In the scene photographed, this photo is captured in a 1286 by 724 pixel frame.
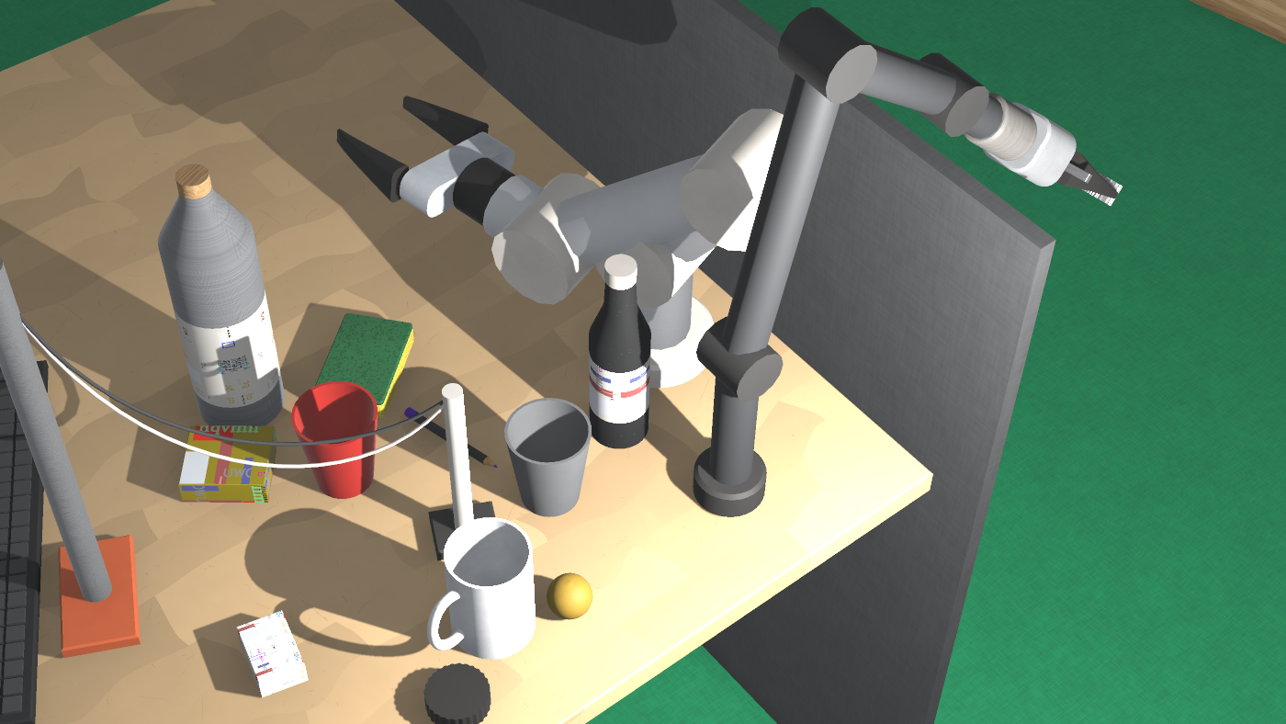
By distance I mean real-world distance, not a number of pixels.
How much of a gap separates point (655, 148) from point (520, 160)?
0.157 m

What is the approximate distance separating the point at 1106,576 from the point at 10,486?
1679mm

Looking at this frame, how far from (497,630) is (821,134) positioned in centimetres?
53.2

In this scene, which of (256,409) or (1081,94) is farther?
(1081,94)

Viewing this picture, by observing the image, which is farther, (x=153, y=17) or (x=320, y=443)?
(x=153, y=17)

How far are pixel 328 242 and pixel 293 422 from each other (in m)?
0.355

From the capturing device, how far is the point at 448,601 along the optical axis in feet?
5.375

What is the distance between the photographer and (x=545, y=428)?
1.817 m

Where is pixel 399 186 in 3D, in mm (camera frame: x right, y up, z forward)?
(-249, 180, 1910)

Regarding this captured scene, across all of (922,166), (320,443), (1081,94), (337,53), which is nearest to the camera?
(320,443)

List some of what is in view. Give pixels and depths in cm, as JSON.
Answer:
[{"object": "pencil", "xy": [441, 434], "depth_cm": 187.7}, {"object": "mug", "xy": [487, 609], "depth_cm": 165.1}]

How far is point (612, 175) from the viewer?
2.279m

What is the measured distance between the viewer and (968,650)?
2.741 m

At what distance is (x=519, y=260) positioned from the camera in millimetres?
1856

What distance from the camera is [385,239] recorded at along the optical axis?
6.806ft

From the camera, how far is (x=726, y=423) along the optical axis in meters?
1.739

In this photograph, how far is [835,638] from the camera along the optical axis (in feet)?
7.811

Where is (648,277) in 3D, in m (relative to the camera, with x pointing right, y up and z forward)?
(0.005, 0.083, 1.820)
